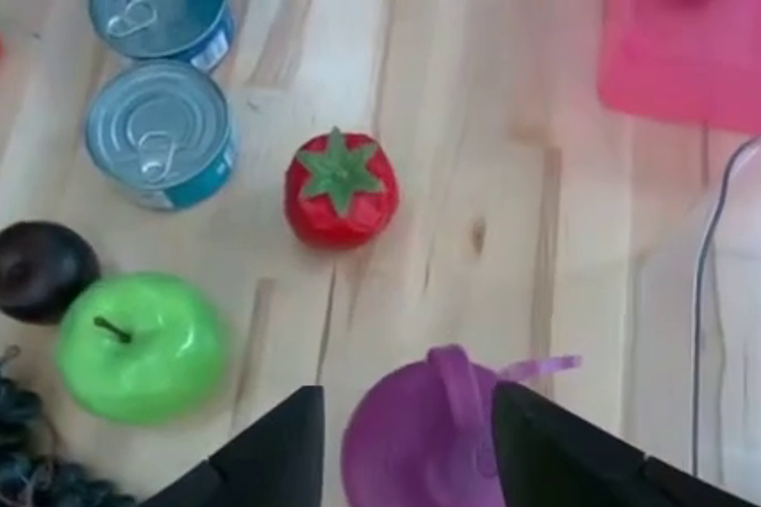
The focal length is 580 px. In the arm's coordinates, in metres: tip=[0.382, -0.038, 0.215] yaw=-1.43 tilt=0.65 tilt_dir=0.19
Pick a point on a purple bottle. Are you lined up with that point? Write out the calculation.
Purple bottle: at (417, 456)
Going straight down, the gripper lands at: (412, 435)
Offset right in the picture ~ 0.001 m
Offset up in the picture ~ -0.005 m
Picture right, in the arm's axes = (cos(yaw), sin(yaw)) = (cos(-1.43), sin(-1.43)) = (0.140, -0.990)
Picture up, in the arm's axes = (-sin(yaw), cos(yaw)) = (0.990, 0.140)
Move = offset right * picture right + offset up * picture up = 0.001 * (0.140, -0.990) + (-0.005) * (0.990, 0.140) = (-0.005, -0.002) m
Target = tip + move = (0.382, -0.038) + (-0.005, -0.002) = (0.377, -0.040) m
Distance to move = sqrt((-0.005)**2 + (-0.002)**2) = 0.005 m
Lined up (within 0.02 m)? 0.005 < 0.02, so yes
